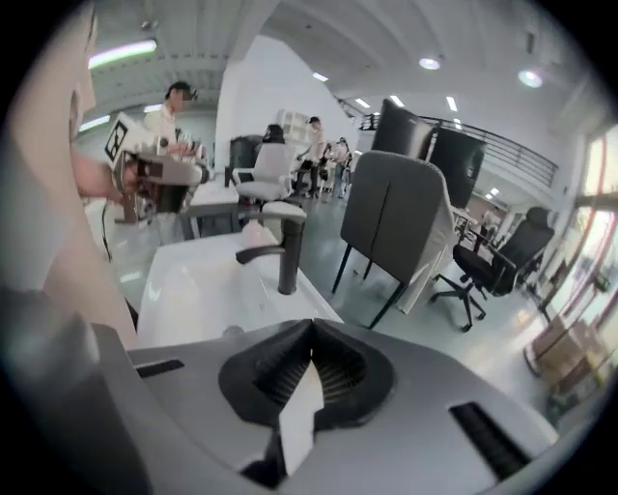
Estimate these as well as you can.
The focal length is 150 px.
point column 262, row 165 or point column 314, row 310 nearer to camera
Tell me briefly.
The closer one is point column 314, row 310.
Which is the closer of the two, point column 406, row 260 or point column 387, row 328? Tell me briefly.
Point column 406, row 260 is in front.
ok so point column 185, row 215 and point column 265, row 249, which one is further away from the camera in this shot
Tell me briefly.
The more distant is point column 185, row 215.
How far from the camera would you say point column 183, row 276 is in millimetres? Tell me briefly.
It's about 331 millimeters away.
